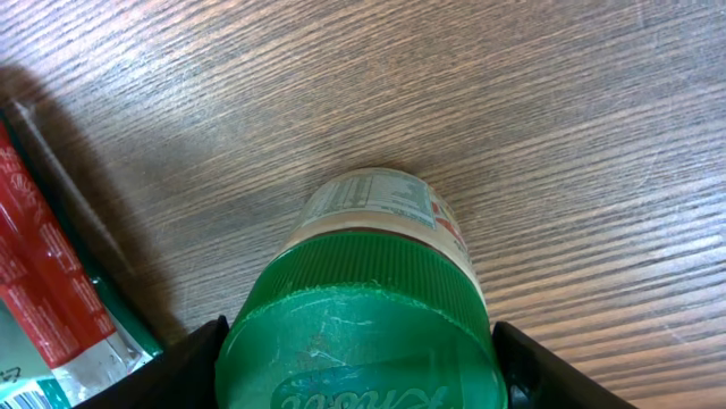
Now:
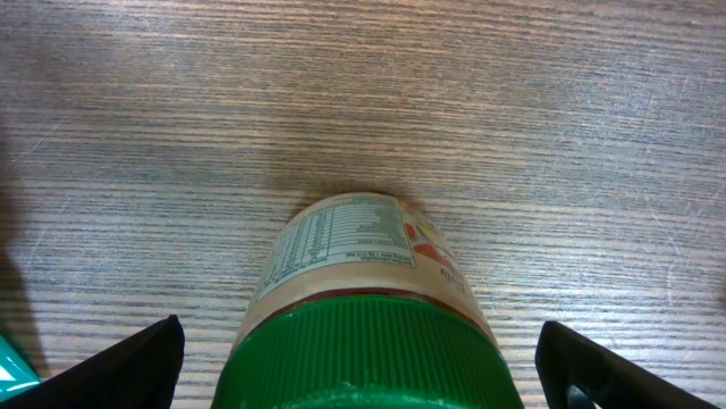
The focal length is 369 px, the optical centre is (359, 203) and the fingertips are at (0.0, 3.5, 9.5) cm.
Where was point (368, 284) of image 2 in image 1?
[397, 230]
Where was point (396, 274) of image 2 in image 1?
[420, 229]
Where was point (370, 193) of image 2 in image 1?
[403, 172]
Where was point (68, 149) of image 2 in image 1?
[182, 223]
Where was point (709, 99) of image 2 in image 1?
out of view
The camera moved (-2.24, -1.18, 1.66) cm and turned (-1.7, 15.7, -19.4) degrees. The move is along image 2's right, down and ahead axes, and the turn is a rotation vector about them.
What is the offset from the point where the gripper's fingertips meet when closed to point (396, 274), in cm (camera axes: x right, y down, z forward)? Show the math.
Match in image 1: (420, 229)
Lens distortion: small
Without the rotation = (420, 229) rotated by (1.7, -15.7, 19.4) degrees = (310, 220)
Shift in x = 310 - 396 = -86 px
Pixels from centre = 310 - 359 = -49 px
Depth = (focal length * move right - pixels from centre * move ahead) / shift = (369 * (-2.24) - (-49) * 1.66) / (-86) = (-826.56 - (-81.34)) / (-86) = -745.22 / (-86) = 8.7 cm
Right of the camera = (x - centre x) * depth / focal length = (396 - 359) * 8.7 / 369 = 0.9 cm
Down from the camera = (y - centre y) * depth / focal length = (274 - 203) * 8.7 / 369 = 1.7 cm
From the fingertips = (right, down, depth) - fingertips = (0.9, 1.7, 8.7) - (0.0, 3.5, 9.5) = (0.9, -1.8, -0.8) cm
Between the fingers? no
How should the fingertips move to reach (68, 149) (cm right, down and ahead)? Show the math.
Match in image 1: (182, 223)
Lens distortion: small
Without the rotation = (182, 223) rotated by (1.7, -15.7, 19.4) degrees = (43, 124)
Shift in x = 43 - 68 = -25 px
Pixels from centre = 43 - 359 = -316 px
Depth = (focal length * move right - pixels from centre * move ahead) / shift = (369 * (-2.24) - (-316) * 1.66) / (-25) = (-826.56 - (-524.56)) / (-25) = -302 / (-25) = 12.1 cm
Right of the camera ~ -9.7 cm
Down from the camera ~ -1.8 cm
From the fingertips = (right, down, depth) - fingertips = (-9.7, -1.8, 12.1) - (0.0, 3.5, 9.5) = (-9.7, -5.3, 2.6) cm
Between the fingers? no
